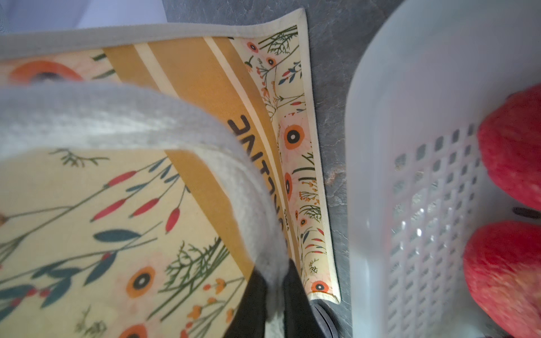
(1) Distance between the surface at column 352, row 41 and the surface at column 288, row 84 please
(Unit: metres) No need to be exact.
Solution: 0.08 m
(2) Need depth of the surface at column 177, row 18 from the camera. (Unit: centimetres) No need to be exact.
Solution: 45 cm
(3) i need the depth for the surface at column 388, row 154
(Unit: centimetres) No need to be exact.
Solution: 7 cm
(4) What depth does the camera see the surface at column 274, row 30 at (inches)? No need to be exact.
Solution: 8 in
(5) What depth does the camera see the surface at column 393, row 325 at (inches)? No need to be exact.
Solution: 4 in
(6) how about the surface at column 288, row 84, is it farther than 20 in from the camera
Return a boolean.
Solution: false
